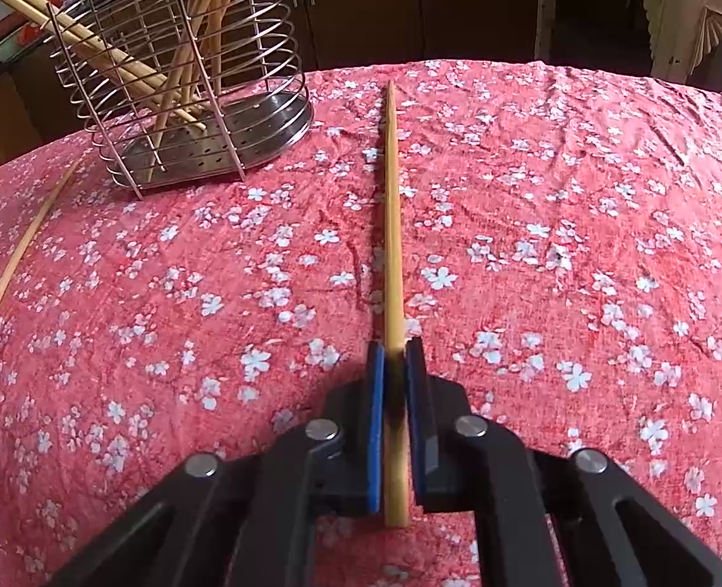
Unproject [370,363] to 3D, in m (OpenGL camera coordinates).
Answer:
(0.003, -0.020, -0.110)

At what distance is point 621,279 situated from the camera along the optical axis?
0.138 m

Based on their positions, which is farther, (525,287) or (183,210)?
(183,210)

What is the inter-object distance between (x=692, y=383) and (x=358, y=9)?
4.441 feet

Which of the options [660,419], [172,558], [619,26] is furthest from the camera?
[619,26]

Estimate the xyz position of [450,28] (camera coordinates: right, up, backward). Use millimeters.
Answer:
(291, 899, -1077)

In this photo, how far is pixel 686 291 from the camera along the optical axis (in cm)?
12.7

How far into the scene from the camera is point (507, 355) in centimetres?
12.9

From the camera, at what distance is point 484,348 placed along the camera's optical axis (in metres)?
0.132

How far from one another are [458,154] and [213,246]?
13.8 centimetres

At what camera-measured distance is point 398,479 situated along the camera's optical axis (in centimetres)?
10.8

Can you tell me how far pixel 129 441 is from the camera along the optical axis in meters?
0.126

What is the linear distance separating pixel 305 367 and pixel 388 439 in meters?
0.040

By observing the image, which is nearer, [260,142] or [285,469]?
[285,469]

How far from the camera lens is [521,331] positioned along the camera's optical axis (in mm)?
133

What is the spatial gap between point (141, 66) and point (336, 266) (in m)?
0.183

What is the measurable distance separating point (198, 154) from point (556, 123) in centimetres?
22.8

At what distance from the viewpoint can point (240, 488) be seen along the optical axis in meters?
0.072

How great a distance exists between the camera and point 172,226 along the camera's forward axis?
0.195 meters

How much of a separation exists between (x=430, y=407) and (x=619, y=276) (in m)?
0.110

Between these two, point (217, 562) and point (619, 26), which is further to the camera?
point (619, 26)

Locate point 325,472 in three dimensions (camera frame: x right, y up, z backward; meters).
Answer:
(-0.008, -0.037, -0.075)

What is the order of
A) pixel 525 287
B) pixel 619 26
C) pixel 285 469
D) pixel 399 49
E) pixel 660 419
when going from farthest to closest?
pixel 399 49 > pixel 619 26 > pixel 525 287 > pixel 660 419 > pixel 285 469
